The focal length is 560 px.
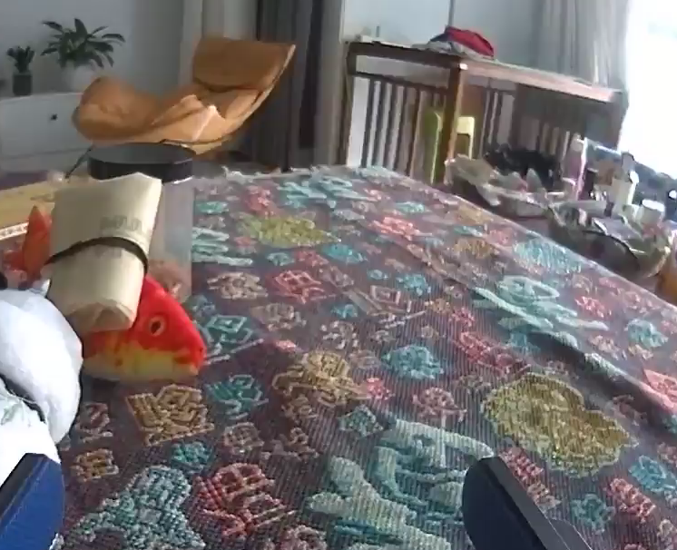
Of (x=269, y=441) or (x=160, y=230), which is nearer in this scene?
(x=269, y=441)

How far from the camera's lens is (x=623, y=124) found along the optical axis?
2812 mm

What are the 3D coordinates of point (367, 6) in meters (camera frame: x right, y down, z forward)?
(0.176, -1.295, 2.505)

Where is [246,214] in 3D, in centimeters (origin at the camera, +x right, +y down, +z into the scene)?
(-10.6, -7.0, 64.2)

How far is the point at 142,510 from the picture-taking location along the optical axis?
9.41 inches

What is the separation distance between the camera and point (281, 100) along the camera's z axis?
2.685 meters

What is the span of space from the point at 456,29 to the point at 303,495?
2.602 m

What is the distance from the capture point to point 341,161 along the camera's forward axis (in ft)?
8.852

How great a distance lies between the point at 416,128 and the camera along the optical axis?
2422 mm

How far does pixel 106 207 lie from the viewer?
0.328 meters

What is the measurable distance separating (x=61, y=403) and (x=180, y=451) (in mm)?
70

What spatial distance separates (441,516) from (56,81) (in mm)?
2982

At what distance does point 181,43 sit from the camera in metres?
2.778

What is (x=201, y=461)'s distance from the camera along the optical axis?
0.278 metres

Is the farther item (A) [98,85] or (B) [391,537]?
(A) [98,85]

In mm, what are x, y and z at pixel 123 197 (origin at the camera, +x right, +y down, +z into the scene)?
(-135, -51, 337)

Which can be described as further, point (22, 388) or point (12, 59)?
point (12, 59)

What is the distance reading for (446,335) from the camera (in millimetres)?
438

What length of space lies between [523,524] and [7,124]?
9.601ft

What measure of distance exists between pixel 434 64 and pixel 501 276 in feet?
5.988

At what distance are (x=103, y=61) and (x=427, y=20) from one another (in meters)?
1.731

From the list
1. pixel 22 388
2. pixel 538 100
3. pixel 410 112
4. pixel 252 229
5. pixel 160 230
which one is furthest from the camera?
pixel 538 100

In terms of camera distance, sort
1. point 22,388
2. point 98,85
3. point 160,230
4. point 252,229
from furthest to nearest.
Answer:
point 98,85 > point 252,229 > point 160,230 > point 22,388
